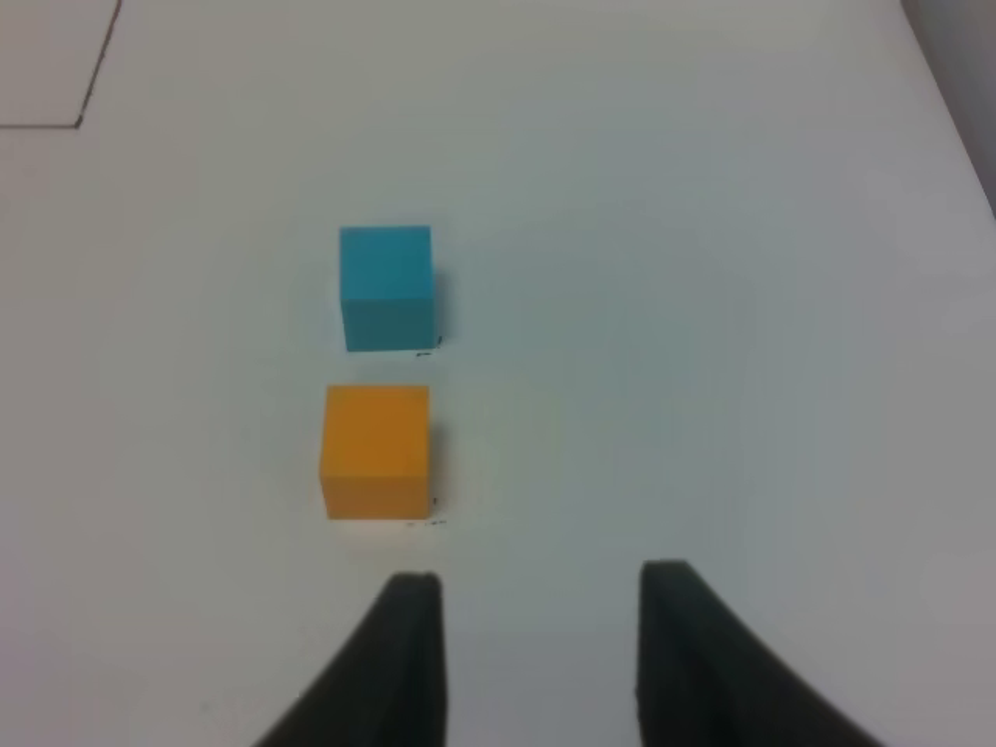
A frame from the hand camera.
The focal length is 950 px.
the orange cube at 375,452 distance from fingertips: 10 in
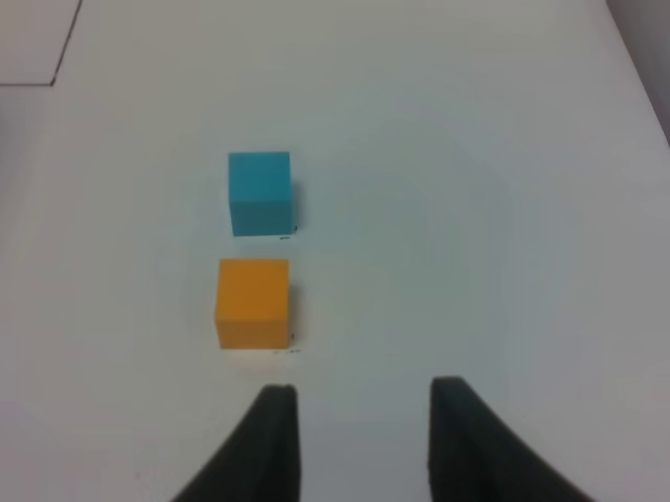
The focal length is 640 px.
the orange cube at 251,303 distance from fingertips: 10 in
